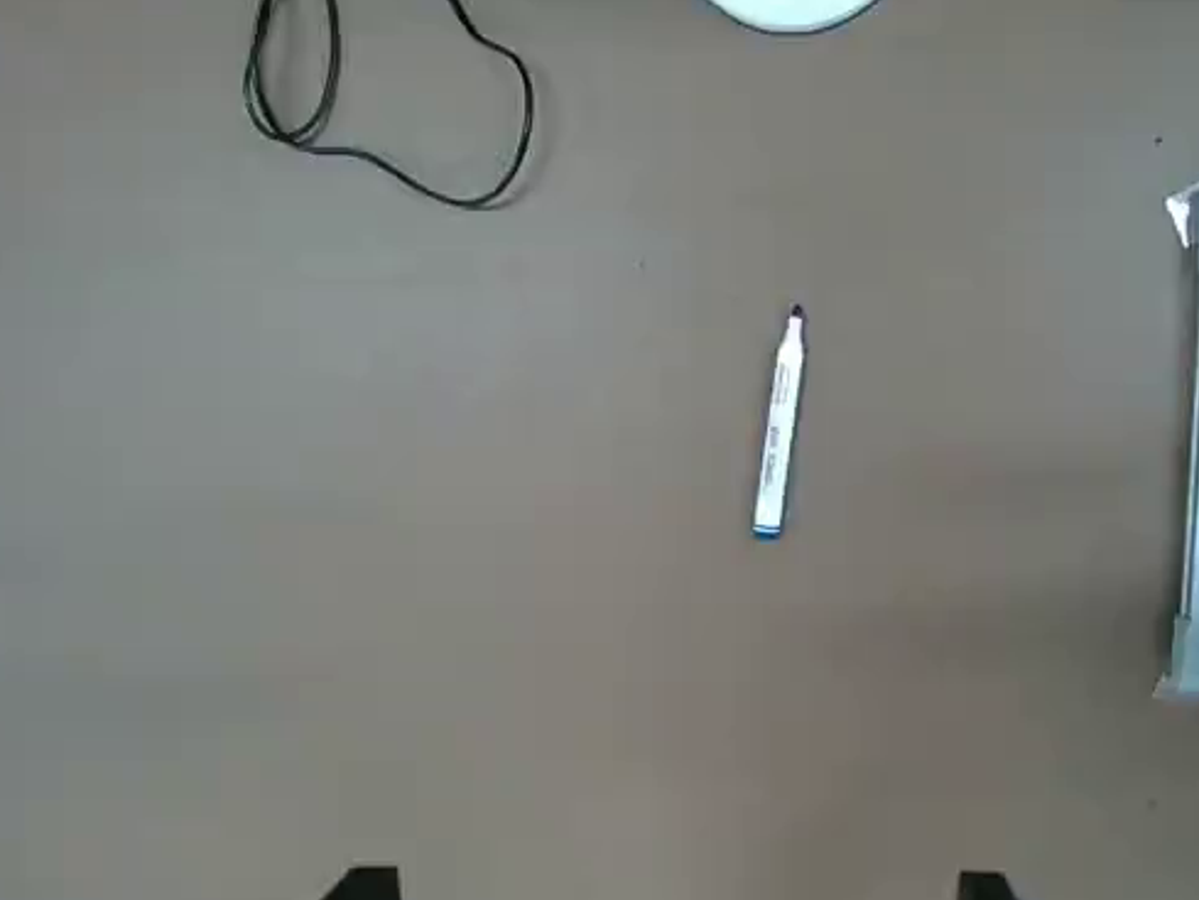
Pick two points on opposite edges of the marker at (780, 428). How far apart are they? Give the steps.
Physical span ≈ 13.8 cm
Edges: (766, 539), (796, 305)
Span in the image = √((796 - 766)² + (539 - 305)²) = 236 px
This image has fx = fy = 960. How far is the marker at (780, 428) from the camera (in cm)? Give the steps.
Distance = focal length · physical span / span in the image = 960 · 13.8 / 236 = 56.1 cm
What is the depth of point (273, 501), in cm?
58.7
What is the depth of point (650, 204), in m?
0.55
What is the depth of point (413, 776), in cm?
62.2
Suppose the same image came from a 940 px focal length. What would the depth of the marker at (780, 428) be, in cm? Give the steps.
Distance = focal length · physical span / span in the image = 940 · 13.8 / 236 = 55.0 cm
